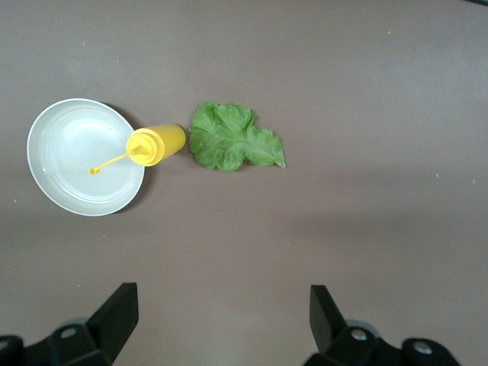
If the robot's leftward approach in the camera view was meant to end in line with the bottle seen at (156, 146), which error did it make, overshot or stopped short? stopped short
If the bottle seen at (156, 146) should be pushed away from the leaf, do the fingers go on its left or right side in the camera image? right
